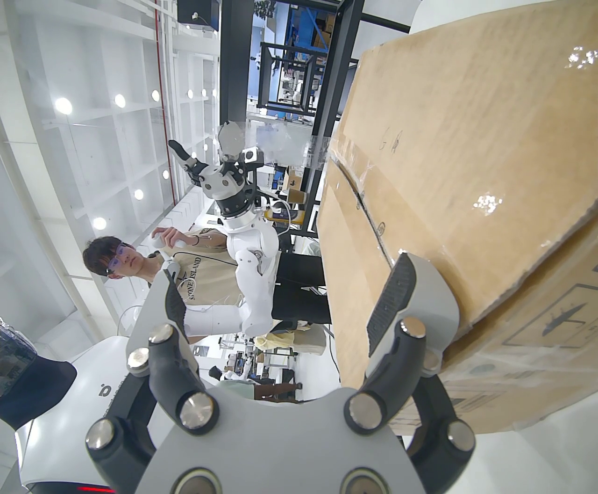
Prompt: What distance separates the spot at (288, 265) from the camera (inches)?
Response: 35.3 inches

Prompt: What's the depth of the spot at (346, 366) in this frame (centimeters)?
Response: 18.3 centimeters

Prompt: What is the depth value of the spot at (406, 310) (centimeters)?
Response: 7.7 centimeters

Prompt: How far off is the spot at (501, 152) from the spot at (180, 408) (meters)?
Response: 0.128 meters

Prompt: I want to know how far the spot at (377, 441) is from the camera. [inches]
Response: 2.0 inches

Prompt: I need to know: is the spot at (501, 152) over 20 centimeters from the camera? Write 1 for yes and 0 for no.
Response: 0

